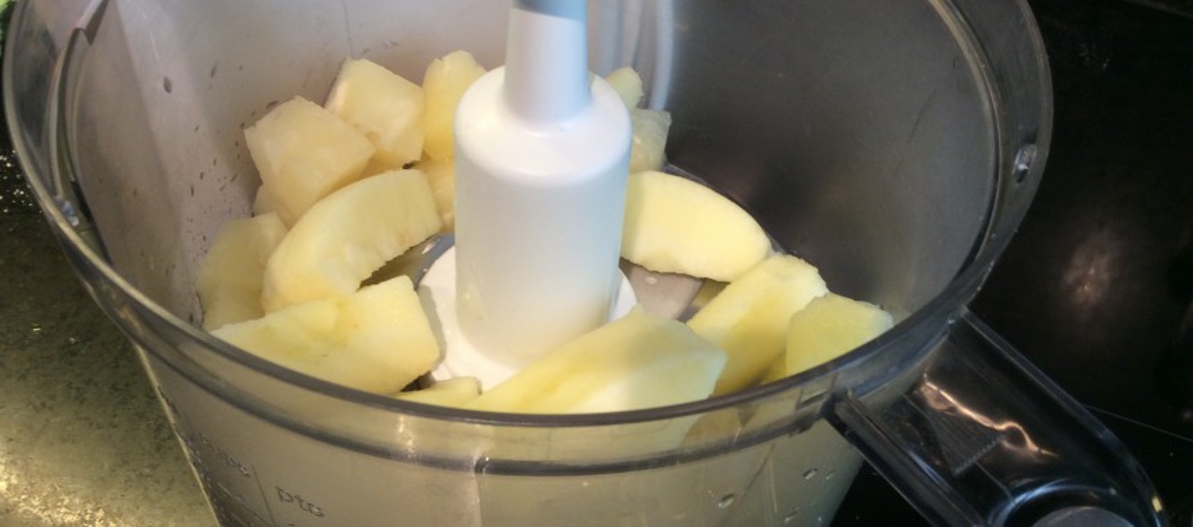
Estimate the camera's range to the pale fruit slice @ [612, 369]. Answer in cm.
34.2
